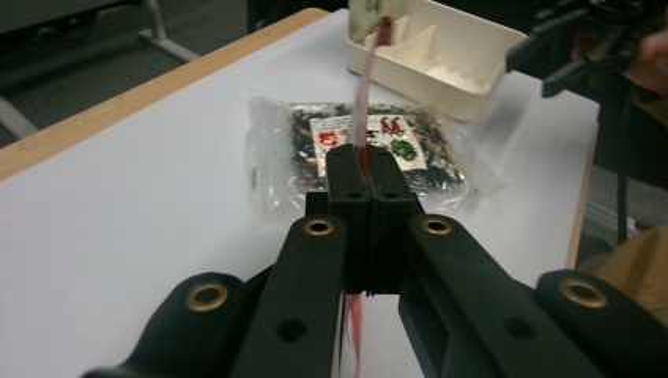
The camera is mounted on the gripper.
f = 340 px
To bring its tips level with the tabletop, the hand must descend eight inches.
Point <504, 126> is zero inches above the tabletop.
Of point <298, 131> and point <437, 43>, point <298, 131> is lower.
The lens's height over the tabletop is eleven inches.
